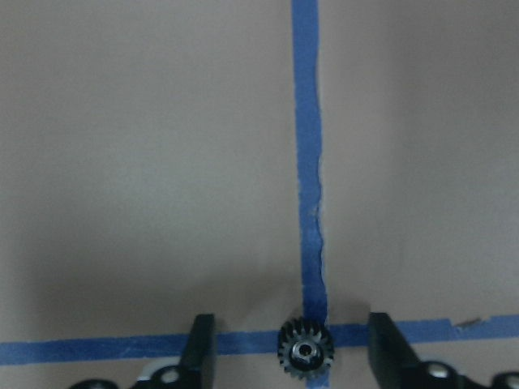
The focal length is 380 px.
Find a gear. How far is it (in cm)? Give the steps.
Position in the image: (305, 344)
Endpoints: (278, 348), (333, 348)
Apparent span = 333 - 278 = 55 px
Physical span ≈ 2.2 cm
Distance from the camera = focal length · physical span / apparent span = 380 · 2.2 / 55 = 15.2 cm
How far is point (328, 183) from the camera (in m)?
0.15
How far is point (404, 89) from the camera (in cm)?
14.3
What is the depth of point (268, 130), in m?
0.14
